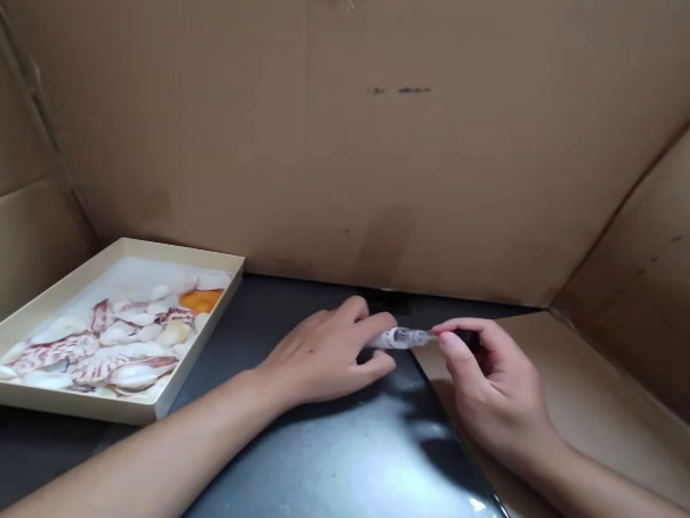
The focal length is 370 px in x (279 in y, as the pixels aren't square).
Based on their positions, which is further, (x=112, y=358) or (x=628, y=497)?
(x=112, y=358)

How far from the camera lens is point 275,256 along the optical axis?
1.484 ft

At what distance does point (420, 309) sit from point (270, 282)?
0.202m

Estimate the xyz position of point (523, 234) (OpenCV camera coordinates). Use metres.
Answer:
(0.181, -0.033, 0.393)

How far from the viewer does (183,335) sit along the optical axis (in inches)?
14.57

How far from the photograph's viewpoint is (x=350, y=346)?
31.7 cm

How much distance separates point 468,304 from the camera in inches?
19.08

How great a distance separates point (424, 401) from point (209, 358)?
0.217 metres

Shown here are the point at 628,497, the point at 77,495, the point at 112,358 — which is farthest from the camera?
the point at 112,358

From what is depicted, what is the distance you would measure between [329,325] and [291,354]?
0.153 ft

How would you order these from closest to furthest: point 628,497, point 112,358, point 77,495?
point 77,495
point 628,497
point 112,358

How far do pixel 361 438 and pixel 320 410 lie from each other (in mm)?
41

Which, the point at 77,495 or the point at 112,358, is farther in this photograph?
the point at 112,358

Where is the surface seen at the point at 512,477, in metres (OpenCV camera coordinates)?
(0.109, 0.190, 0.264)

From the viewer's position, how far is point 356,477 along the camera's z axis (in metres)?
0.281

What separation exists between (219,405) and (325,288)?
0.251 m

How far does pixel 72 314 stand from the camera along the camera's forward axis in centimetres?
36.7

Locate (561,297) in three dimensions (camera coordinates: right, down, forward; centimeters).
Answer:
(24.2, 5.7, 44.2)

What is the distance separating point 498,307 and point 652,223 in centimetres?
20.0

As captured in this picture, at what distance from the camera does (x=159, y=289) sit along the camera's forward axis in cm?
42.9

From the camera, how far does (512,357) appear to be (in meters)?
0.275

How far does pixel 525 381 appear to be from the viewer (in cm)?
26.6
